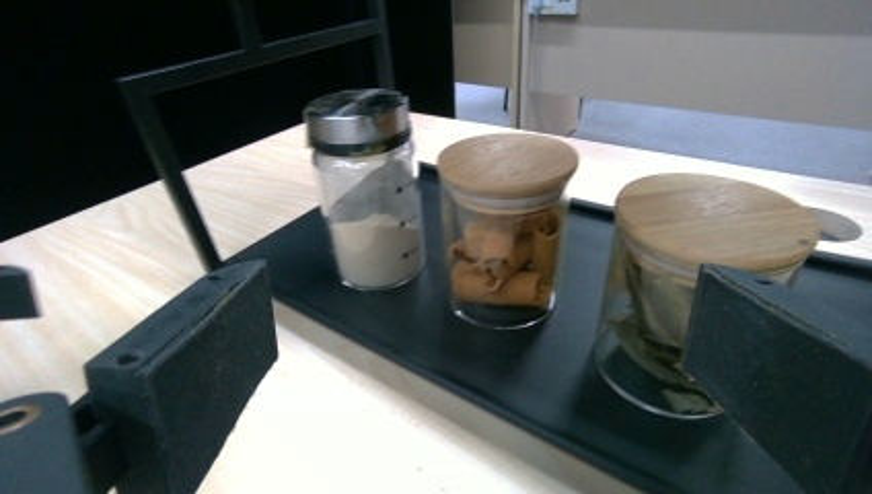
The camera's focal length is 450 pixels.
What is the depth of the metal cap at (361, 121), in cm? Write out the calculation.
True size ≈ 5.9 cm
Edges: (307, 121), (410, 121)
Size in pixels = 410 - 307 = 103 px
Depth = focal length · true size / size in pixels = 450 · 5.9 / 103 = 25.8 cm
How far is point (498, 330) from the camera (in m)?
0.26
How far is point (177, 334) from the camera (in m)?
0.06
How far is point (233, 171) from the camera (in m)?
0.51
